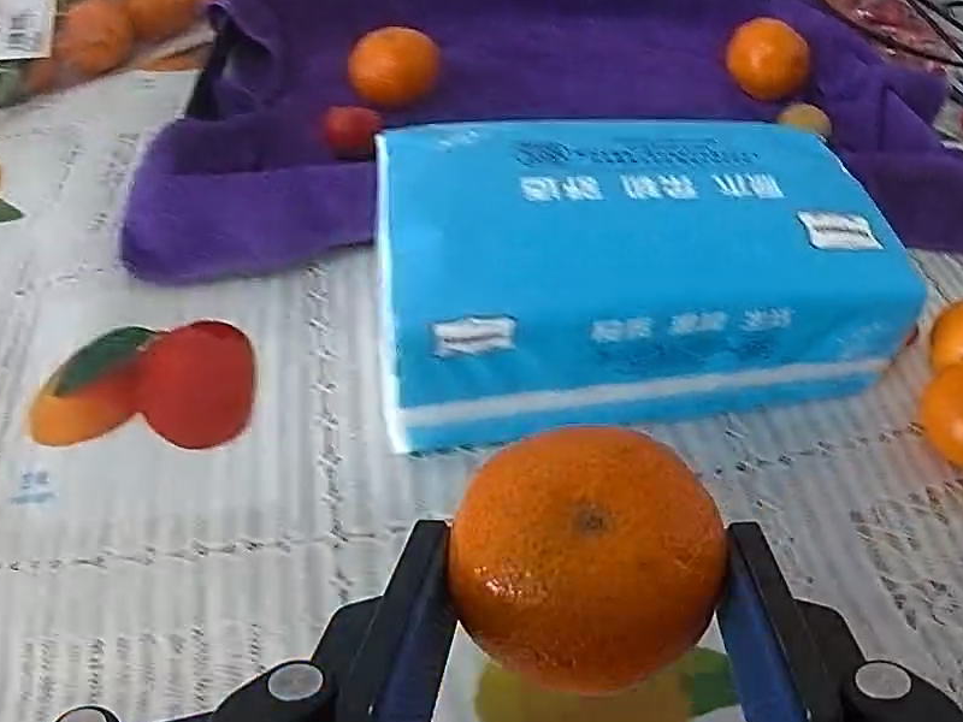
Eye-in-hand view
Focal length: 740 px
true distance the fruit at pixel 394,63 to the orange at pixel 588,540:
26.6 cm.
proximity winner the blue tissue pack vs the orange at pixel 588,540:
The orange.
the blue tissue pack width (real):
9.1 cm.
